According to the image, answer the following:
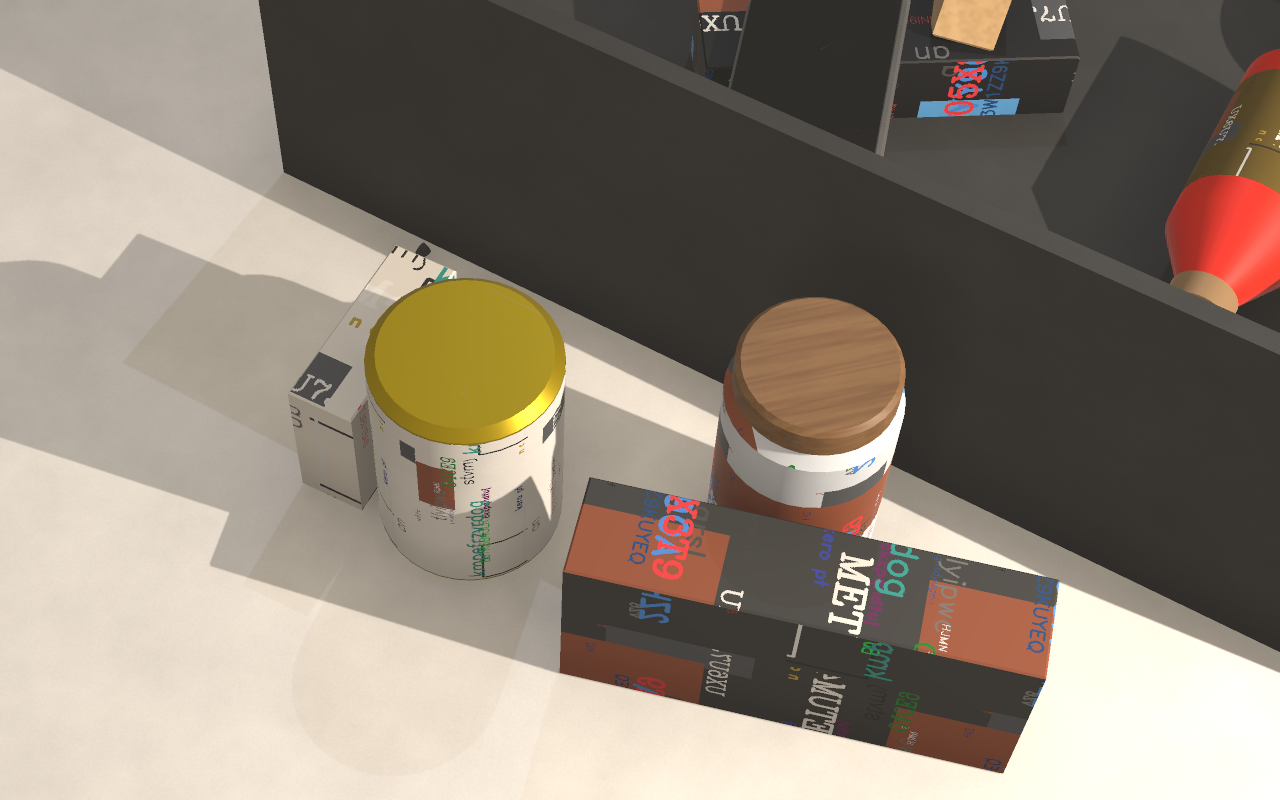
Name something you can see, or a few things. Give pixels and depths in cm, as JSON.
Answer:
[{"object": "jar", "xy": [810, 416], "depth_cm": 74.8}, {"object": "can", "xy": [467, 426], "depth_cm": 76.9}]

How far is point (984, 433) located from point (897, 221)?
11.3cm

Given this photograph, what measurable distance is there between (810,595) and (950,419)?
12.2cm

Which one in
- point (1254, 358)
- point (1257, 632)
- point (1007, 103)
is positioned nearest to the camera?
point (1254, 358)

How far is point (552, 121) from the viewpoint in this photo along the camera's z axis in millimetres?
838

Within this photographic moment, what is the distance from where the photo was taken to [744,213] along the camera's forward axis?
820mm

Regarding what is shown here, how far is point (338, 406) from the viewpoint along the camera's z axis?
0.821 meters

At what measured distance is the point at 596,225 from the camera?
876mm

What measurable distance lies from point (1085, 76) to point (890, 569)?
347mm

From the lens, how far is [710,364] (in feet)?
2.986

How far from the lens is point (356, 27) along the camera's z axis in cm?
85.7

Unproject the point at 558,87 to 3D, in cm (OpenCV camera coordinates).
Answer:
(-3.1, -11.9, 82.0)

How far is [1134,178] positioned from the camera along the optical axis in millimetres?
986

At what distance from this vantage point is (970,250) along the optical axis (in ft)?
2.523

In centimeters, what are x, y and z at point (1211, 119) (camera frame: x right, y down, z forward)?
(26.8, -13.2, 100.7)

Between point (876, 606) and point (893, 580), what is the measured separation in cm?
1.3

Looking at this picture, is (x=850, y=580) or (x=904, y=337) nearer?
(x=850, y=580)

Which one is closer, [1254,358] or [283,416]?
[1254,358]
